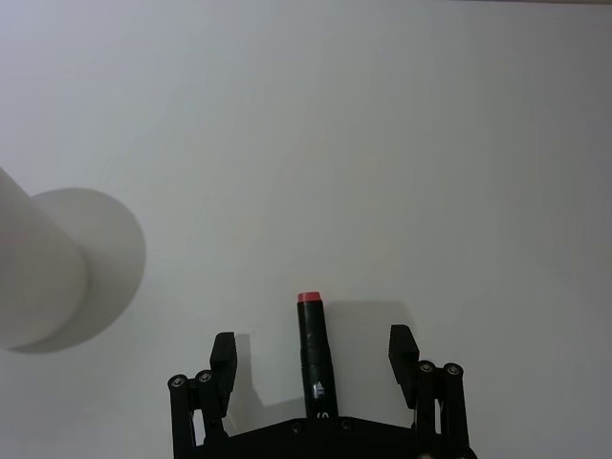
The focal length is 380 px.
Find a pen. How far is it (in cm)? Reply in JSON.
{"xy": [311, 347], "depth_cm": 18.9}
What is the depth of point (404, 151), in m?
0.258
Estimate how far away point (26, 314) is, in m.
0.161
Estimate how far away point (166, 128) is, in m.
0.251
